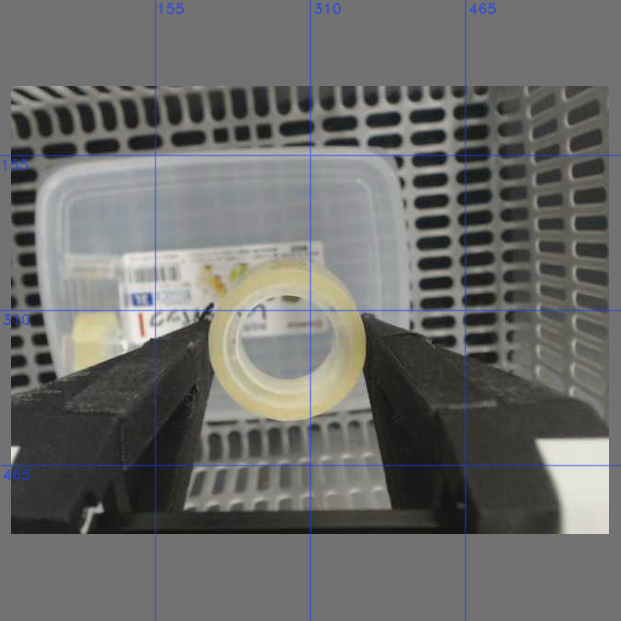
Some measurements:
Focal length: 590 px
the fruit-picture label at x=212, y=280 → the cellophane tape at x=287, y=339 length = 5.4 centimeters.
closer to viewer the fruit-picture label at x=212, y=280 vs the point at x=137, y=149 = The fruit-picture label at x=212, y=280.
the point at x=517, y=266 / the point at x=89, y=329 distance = 28.1 centimeters.
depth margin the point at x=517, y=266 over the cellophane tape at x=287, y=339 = 6.5 centimeters.
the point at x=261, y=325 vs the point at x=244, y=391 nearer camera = The point at x=244, y=391.
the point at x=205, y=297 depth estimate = 33.8 centimeters.
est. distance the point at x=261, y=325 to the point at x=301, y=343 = 2.6 centimeters.
